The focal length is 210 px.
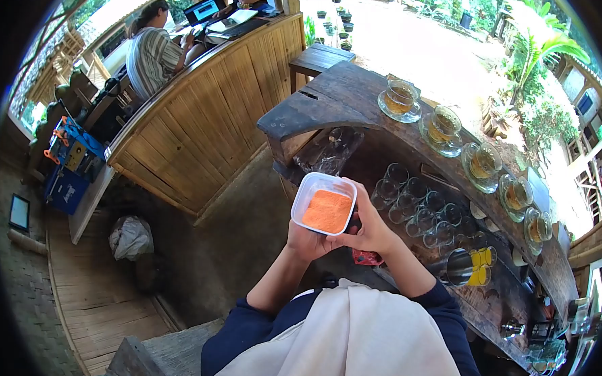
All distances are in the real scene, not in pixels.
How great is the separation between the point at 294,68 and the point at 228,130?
53.6cm

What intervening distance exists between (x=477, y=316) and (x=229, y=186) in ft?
5.233

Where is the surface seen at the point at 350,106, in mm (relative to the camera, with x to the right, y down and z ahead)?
(126, -211, 494)

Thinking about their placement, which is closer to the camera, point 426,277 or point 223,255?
point 426,277

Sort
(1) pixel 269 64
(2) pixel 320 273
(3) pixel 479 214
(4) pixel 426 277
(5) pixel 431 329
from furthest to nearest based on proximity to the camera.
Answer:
(2) pixel 320 273, (1) pixel 269 64, (3) pixel 479 214, (4) pixel 426 277, (5) pixel 431 329

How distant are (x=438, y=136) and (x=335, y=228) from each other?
0.342 meters

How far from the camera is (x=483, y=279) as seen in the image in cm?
35.1

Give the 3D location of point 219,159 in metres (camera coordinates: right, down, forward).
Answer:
(-0.515, -0.182, 1.243)

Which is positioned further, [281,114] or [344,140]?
[344,140]

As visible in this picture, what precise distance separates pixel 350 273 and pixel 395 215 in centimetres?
86.6

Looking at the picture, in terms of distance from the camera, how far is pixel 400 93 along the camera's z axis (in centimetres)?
45.0

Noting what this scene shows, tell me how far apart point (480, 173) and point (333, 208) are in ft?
1.241

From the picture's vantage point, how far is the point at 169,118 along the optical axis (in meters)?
0.787

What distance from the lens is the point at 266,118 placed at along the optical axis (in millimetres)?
494

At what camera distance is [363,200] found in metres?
0.317

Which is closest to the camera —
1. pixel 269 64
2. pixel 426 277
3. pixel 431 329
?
pixel 431 329

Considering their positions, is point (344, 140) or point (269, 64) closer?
point (344, 140)

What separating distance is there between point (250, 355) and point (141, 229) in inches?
64.73

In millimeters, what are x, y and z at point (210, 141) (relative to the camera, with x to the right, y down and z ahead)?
(-522, -272, 1093)

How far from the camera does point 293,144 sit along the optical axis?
53.0 centimetres

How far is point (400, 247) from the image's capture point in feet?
1.055

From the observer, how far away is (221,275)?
1.289 metres

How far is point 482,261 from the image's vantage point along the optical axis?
1.199ft
